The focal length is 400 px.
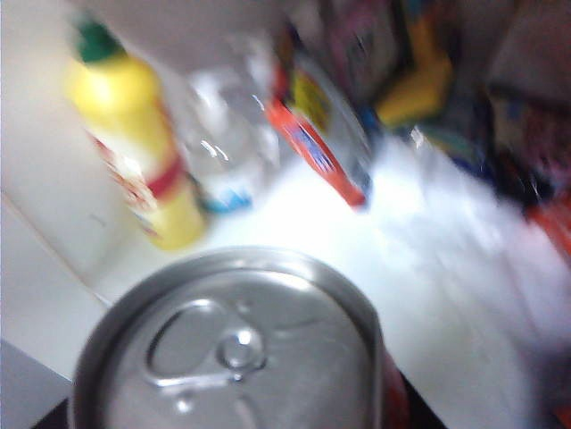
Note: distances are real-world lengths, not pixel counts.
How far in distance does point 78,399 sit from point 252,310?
4.0 centimetres

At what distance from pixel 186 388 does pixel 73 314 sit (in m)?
0.33

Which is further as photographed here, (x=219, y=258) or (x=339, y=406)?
(x=219, y=258)

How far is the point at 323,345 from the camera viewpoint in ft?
0.31

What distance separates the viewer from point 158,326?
94 millimetres

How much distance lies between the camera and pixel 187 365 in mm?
88

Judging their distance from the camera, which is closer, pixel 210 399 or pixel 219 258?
pixel 210 399

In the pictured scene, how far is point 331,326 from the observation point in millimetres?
98

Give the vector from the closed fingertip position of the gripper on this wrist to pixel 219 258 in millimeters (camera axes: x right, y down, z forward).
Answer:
(-10, -25, 14)

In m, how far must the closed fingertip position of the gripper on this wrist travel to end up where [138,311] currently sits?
0.03

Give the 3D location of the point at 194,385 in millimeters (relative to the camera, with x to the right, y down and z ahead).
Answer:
(-20, 36, 85)

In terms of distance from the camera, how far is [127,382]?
8.4 centimetres

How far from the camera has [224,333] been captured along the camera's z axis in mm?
94

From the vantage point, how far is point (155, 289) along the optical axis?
0.10 meters

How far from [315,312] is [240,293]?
0.02m

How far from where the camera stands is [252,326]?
0.314 ft

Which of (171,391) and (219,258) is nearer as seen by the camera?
(171,391)

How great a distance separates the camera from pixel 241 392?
0.277 feet

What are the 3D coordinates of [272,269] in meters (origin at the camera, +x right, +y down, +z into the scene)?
(-0.005, 0.015, 0.109)

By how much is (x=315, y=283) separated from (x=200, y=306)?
3.0 centimetres

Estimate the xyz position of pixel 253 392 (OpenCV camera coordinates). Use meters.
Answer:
(-0.008, 0.037, 0.085)
